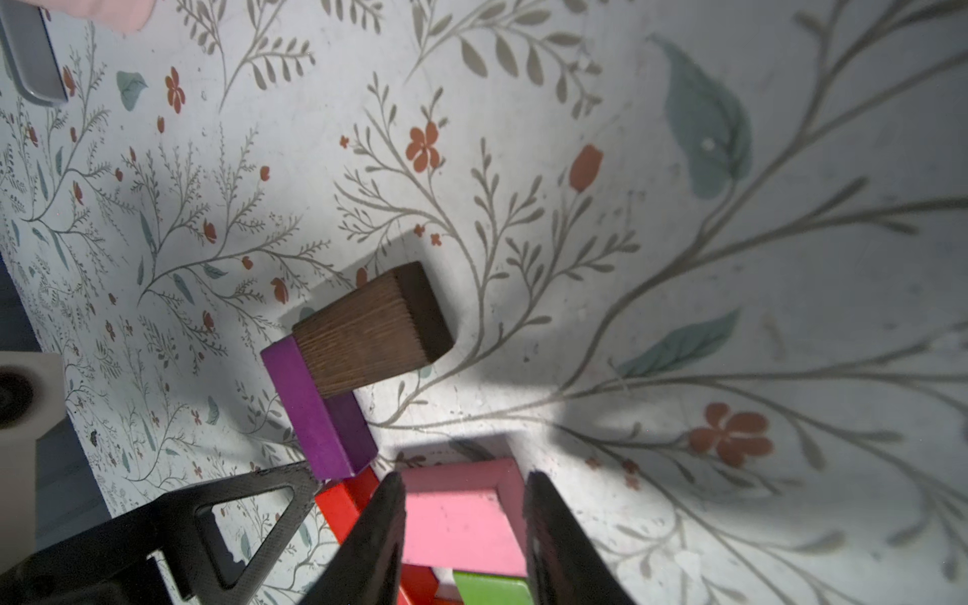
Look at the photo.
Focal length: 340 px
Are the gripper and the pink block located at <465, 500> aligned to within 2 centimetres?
yes
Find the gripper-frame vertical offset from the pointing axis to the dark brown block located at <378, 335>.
31 millimetres up
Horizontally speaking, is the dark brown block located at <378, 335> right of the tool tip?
no
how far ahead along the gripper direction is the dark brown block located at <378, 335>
26 millimetres
